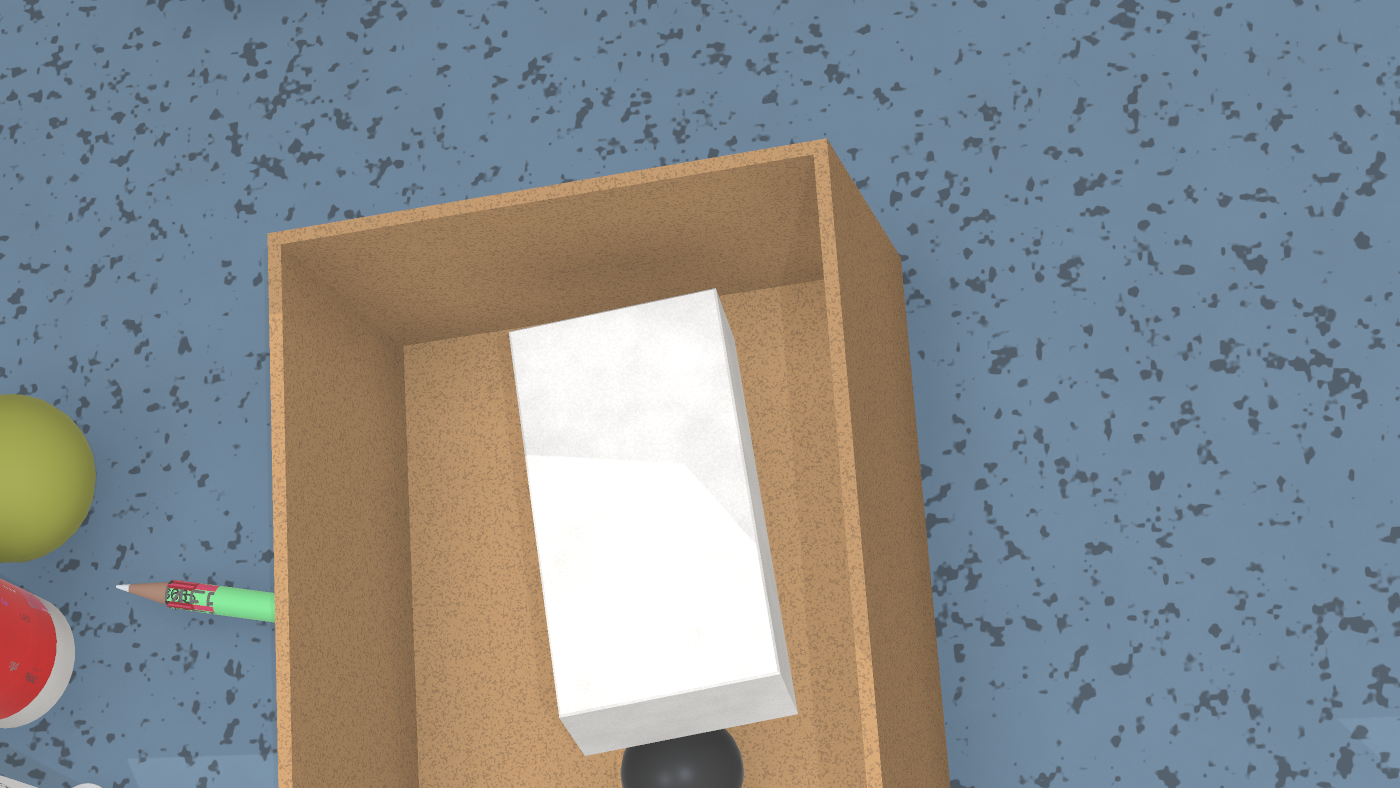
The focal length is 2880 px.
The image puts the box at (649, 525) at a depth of 975 mm.
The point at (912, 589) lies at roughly 986 mm from the camera.
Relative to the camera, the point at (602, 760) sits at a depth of 1036 mm.
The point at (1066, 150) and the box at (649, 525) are 219 mm apart.
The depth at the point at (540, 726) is 1046 mm.
